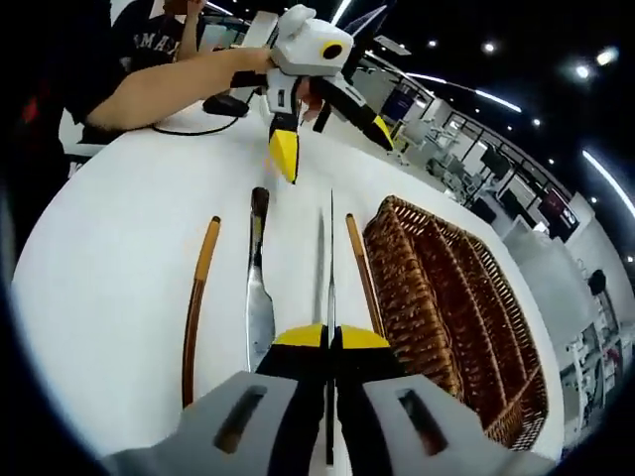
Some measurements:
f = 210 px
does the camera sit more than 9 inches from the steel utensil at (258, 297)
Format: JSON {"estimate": false}
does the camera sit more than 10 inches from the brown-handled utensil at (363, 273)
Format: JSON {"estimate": false}
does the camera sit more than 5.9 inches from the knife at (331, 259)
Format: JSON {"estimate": true}
